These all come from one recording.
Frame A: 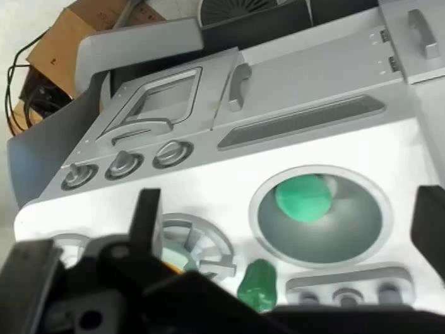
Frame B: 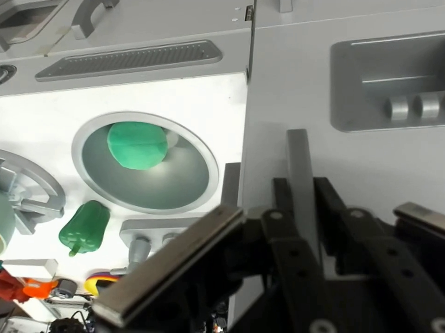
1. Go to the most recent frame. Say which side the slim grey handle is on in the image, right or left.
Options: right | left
left
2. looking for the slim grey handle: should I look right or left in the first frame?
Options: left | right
right
